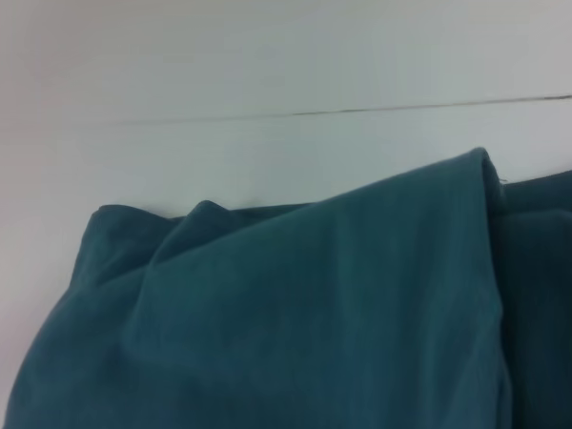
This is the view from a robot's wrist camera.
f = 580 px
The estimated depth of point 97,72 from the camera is 0.472 m.
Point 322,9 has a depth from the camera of 0.405 m.
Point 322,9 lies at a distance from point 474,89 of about 0.143 m.
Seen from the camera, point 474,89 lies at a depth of 0.310 m.
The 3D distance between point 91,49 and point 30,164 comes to 0.127 m.
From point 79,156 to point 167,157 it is 0.080 m.
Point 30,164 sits 0.433 m from the camera.
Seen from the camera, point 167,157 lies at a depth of 0.376 m.
